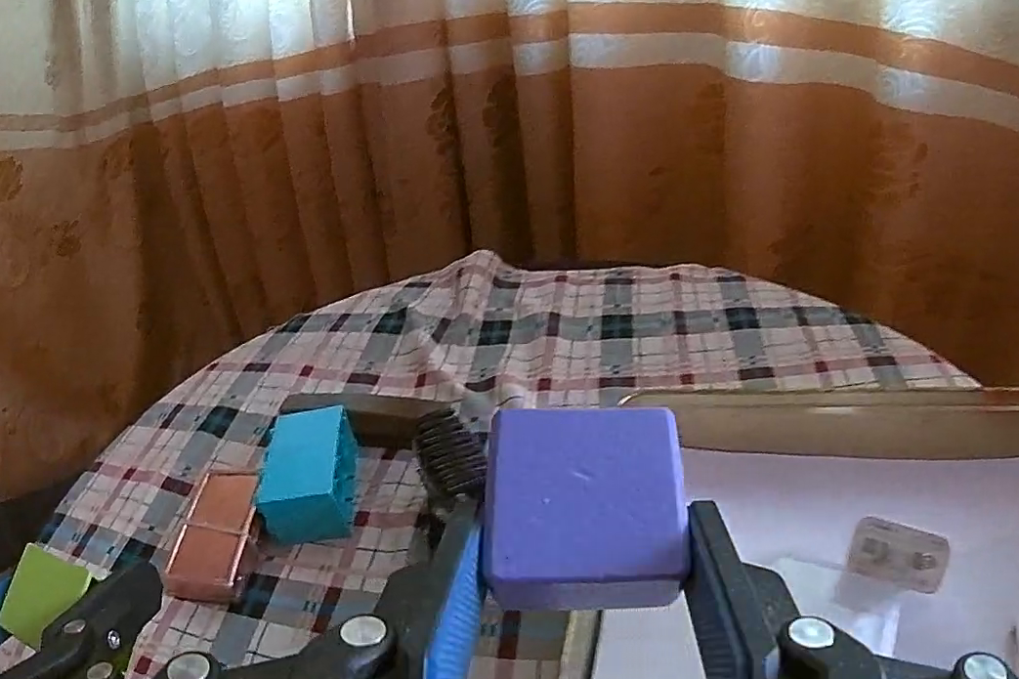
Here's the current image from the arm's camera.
Q: Is the purple block at (587, 511) narrow enough to grasp if the fingers open to 2cm? Answer in JSON.
A: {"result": false}
Q: For the teal block at (306, 498) to end up at the purple block at (587, 511), does it shift right or left? Answer in JSON.
A: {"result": "right"}
Q: Someone wants to drag the teal block at (306, 498) to the tray at (821, 423). Do they drag it right or left in the picture? Answer in JSON.
A: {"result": "right"}
Q: If someone dragged the tray at (821, 423) to the purple block at (587, 511), would that drag bring the object closer to the camera or farther from it? Answer in JSON.
A: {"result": "closer"}
